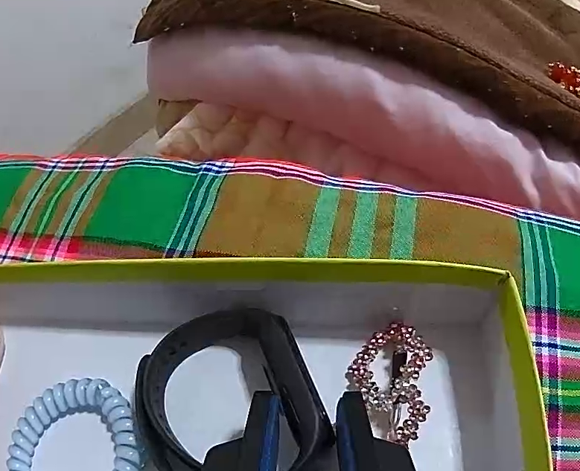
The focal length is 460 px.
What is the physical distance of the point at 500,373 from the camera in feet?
0.391

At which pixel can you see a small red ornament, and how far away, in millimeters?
[575,79], 293 millimeters

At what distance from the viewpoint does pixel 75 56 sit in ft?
2.900

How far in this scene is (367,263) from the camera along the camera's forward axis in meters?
0.130

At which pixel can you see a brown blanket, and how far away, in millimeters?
(456, 9), 315 millimeters

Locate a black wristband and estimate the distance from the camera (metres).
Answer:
(168,362), 0.142 metres

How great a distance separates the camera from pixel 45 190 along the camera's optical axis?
0.220 m

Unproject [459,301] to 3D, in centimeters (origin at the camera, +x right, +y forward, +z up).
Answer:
(5.1, 13.2, -1.9)

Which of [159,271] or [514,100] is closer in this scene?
[159,271]

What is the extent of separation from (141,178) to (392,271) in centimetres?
13.2

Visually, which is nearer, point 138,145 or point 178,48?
point 178,48

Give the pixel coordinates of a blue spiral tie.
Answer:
[24,463]

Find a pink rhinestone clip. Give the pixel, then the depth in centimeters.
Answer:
(397,373), 13.4 centimeters

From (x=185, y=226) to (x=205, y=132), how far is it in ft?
0.684

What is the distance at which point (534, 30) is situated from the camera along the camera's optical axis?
32.8cm

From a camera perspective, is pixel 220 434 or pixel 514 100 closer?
pixel 220 434

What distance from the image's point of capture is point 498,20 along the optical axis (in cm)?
32.3

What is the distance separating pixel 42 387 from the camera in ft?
0.486

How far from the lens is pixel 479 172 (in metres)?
0.275

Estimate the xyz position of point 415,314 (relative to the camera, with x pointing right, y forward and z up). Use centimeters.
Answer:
(3.9, 13.9, -2.4)

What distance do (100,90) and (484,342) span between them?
1055mm

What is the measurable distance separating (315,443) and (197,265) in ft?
0.208
